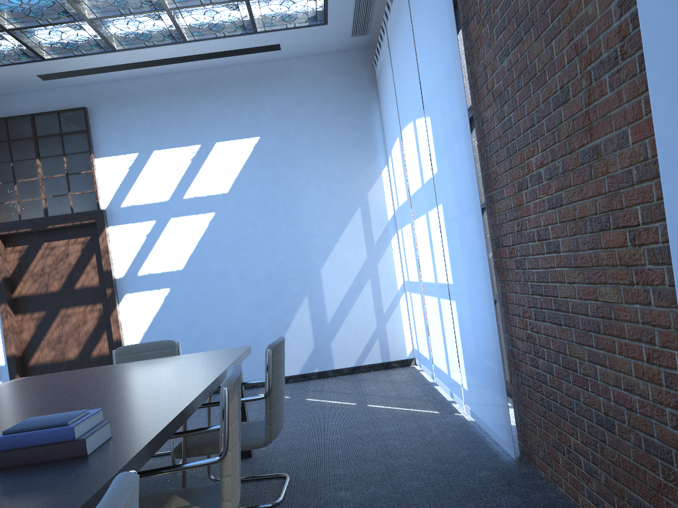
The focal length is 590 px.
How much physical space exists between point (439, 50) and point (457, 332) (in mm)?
2062

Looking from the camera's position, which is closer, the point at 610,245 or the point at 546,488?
the point at 610,245

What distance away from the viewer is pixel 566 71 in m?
2.28

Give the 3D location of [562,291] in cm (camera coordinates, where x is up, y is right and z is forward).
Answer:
(-6, 100, 262)

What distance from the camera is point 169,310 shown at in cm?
724

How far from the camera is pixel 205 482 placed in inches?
155

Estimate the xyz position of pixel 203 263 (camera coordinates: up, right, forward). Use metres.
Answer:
(0.17, -1.67, 7.25)

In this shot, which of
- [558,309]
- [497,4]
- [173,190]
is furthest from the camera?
[173,190]

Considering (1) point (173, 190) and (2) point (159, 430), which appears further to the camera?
(1) point (173, 190)

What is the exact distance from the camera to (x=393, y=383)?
250 inches

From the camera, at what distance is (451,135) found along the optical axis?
3892 mm

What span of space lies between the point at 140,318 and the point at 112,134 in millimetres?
2291

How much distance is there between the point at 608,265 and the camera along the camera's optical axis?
2.16 meters

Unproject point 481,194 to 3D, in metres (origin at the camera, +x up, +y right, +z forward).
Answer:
(0.76, 1.30, 5.36)

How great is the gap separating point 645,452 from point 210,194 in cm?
604

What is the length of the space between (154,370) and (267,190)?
12.8 ft

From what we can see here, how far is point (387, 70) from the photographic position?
6.29 metres

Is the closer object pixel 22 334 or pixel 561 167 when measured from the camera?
pixel 561 167

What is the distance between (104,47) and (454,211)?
175 inches

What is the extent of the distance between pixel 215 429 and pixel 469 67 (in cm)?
254

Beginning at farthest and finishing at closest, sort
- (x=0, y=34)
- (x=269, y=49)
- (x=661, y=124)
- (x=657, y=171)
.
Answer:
(x=269, y=49) → (x=0, y=34) → (x=657, y=171) → (x=661, y=124)

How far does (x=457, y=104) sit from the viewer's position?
3.65 meters

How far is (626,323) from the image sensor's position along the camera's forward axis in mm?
2085
